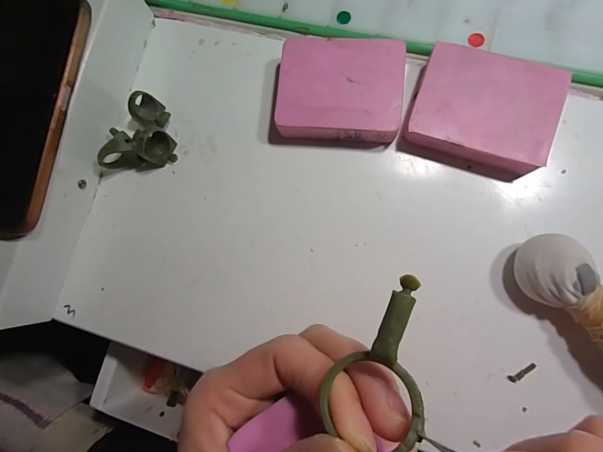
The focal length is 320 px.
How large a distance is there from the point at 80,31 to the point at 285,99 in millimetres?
138

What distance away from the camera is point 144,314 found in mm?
235

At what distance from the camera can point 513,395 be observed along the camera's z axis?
0.20 m

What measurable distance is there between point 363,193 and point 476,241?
3.24 inches

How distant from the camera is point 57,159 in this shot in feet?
0.71

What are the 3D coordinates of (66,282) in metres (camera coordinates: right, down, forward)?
(-0.180, 0.044, 0.247)

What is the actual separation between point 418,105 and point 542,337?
17.0 centimetres

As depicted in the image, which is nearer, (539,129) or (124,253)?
(539,129)

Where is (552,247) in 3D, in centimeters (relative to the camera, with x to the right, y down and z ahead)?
(14.5, 1.2, 18.6)

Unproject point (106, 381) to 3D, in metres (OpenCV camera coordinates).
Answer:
(-0.169, 0.135, 0.280)

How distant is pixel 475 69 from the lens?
21.4 cm

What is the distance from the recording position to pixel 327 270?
0.737 ft

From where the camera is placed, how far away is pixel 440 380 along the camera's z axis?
208 millimetres

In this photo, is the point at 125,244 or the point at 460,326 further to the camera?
the point at 125,244

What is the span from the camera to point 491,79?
212 millimetres

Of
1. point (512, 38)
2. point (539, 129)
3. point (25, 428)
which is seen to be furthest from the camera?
point (25, 428)

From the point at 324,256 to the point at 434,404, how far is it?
0.383ft

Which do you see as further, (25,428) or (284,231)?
(25,428)

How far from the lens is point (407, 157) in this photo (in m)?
0.23

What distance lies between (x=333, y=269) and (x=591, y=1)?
256 millimetres

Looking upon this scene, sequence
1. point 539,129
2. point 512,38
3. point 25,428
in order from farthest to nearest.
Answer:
point 25,428 > point 512,38 > point 539,129

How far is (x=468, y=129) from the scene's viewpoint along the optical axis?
20.9 cm

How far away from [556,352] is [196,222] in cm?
25.6
